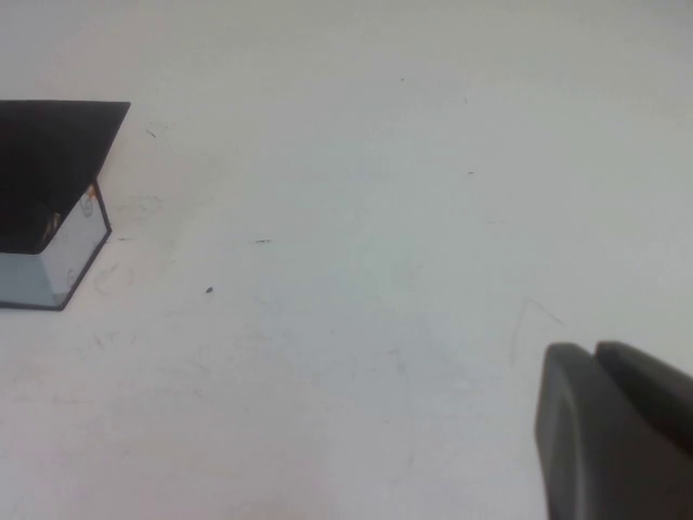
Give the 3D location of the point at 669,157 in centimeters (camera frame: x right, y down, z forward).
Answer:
(22.0, -7.3, 43.4)

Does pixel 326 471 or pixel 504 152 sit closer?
pixel 326 471

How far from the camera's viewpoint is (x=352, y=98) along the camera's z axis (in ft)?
1.655

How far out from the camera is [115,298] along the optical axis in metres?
0.332

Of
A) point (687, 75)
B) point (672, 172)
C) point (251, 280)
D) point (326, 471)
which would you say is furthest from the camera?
point (687, 75)

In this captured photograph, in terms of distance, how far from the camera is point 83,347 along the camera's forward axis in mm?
306

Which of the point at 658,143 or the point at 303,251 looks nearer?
the point at 303,251

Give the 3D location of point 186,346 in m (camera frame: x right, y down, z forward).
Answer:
(-0.071, 0.037, 0.307)

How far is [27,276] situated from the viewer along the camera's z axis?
0.313 m

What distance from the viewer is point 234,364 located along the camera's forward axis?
0.976 ft

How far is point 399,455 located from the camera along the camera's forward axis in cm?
26.1

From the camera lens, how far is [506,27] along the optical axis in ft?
2.021

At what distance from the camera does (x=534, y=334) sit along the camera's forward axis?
31.1cm

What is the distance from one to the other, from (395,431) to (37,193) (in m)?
0.211

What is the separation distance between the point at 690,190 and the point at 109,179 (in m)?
0.361

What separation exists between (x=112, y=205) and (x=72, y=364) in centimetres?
12.6

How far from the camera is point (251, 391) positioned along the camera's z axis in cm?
28.6

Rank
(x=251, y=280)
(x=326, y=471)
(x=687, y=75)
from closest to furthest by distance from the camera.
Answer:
(x=326, y=471)
(x=251, y=280)
(x=687, y=75)

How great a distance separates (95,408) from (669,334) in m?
0.264

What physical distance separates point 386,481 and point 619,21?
55.4 cm

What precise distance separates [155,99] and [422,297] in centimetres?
29.0

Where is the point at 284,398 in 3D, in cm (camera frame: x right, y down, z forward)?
(-2.3, 5.7, 28.3)

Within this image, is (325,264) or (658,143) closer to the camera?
(325,264)
